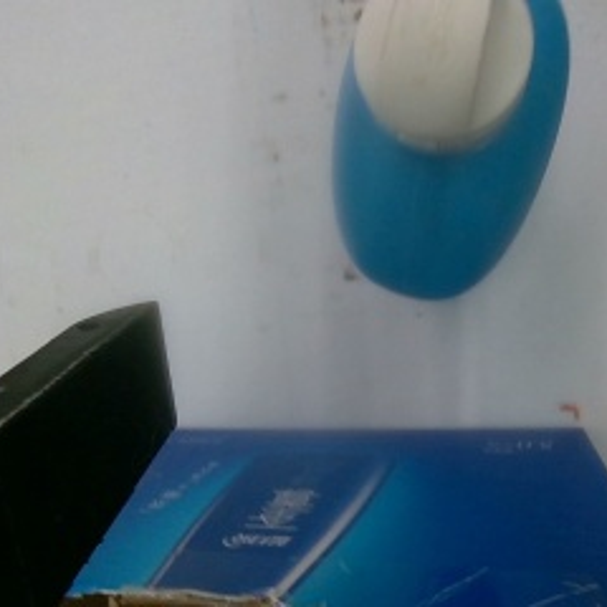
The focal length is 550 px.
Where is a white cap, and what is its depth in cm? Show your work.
Position in the image: (441, 49)
Edges: (357, 74), (527, 74)
Apparent span = 527 - 357 = 170 px
Physical span ≈ 3.1 cm
Distance = focal length * physical span / apparent span = 550 * 3.1 / 170 = 10.0 cm
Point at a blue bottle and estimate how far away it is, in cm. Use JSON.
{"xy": [453, 94], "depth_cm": 9.6}
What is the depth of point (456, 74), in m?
0.09
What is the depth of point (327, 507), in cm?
20.0
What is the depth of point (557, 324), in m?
0.28
